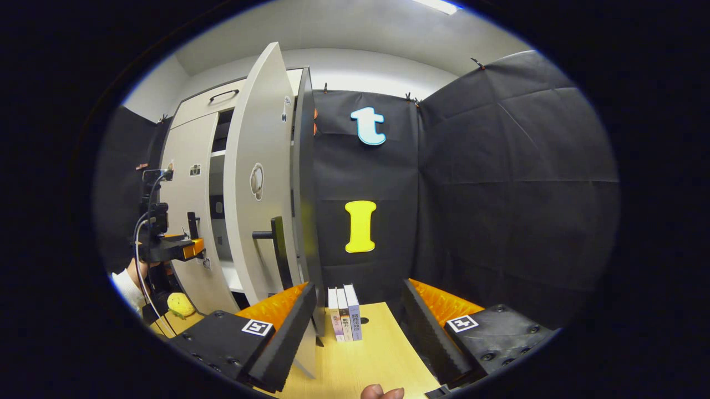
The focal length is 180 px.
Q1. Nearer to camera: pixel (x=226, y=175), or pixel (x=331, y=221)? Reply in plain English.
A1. It's pixel (x=226, y=175).

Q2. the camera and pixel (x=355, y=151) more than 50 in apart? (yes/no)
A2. No.

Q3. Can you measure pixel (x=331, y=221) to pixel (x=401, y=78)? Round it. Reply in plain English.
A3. Estimated: 50 in.

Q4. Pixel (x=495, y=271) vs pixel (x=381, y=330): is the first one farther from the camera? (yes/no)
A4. No.

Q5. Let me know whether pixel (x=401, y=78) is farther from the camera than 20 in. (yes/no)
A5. Yes.

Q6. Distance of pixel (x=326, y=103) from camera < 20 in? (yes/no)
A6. No.

